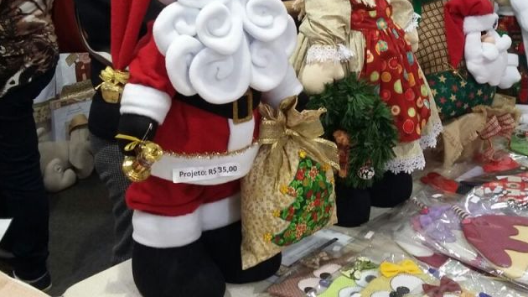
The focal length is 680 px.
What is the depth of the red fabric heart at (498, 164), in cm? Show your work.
Opposite edges: (481, 167), (516, 160)
Physical size ≈ 8.9 cm
Size in pixels = √((516 − 481)² + (167 − 160)²) = 36 px
Distance from the camera = focal length × physical size ÷ size in pixels = 680 × 8.9 ÷ 36 = 168.1 cm
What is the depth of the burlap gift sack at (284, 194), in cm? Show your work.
Opposite edges: (264, 103), (264, 261)
Physical size ≈ 27.1 cm
Size in pixels = 261 − 103 = 158 px
Distance from the camera = focal length × physical size ÷ size in pixels = 680 × 27.1 ÷ 158 = 116.6 cm
